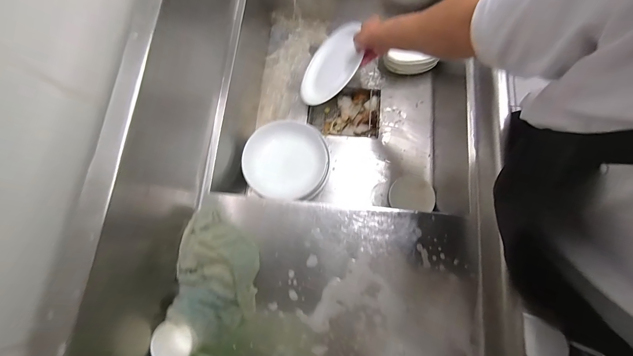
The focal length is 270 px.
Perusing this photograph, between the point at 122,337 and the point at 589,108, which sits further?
the point at 122,337

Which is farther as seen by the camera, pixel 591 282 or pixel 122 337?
pixel 122 337

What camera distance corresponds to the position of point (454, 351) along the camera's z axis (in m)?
0.458

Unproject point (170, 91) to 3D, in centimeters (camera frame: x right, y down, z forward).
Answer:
(-36.9, -21.9, 68.7)

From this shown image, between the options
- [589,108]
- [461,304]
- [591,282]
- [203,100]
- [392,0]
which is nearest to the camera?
[589,108]

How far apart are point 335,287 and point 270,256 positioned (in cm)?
13.1

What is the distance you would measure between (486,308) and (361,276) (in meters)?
0.211

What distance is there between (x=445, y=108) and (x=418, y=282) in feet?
1.433

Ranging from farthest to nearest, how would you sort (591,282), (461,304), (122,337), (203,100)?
1. (203,100)
2. (461,304)
3. (122,337)
4. (591,282)

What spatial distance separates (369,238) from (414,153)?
350mm

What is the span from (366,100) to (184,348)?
730mm

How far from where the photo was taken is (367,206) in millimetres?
729

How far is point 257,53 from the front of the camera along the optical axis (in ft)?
2.836

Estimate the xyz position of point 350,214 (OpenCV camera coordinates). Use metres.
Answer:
(0.066, 0.071, 0.526)

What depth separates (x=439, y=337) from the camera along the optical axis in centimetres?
46.3

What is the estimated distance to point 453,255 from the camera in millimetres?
488

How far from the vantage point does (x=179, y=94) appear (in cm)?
70.1

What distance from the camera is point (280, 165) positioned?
71.8cm

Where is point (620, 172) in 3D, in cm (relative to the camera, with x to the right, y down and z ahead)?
(21.1, -0.4, 18.9)

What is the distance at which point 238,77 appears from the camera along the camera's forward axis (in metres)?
0.808

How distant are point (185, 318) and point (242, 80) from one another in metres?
0.639

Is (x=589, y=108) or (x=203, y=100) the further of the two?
(x=203, y=100)

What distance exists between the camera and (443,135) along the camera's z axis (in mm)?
693
